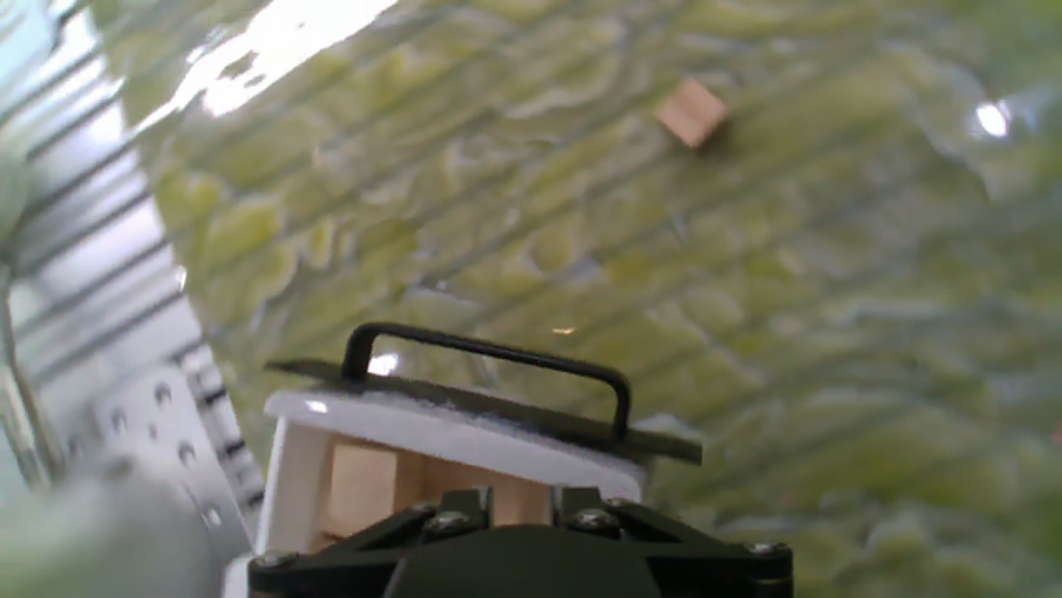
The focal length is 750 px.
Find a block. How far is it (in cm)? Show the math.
Pixel: (691, 113)
Edge pixels: (672, 95), (713, 132)
Span in pixels = √((713 - 672)² + (132 - 95)²) = 55 px
True span ≈ 3.3 cm
Distance from the camera = focal length × true span / span in pixels = 750 × 3.3 / 55 = 45.0 cm
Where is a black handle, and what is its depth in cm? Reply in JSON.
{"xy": [382, 329], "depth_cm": 35.3}
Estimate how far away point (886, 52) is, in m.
0.440
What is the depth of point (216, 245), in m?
0.558
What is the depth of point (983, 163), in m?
0.427
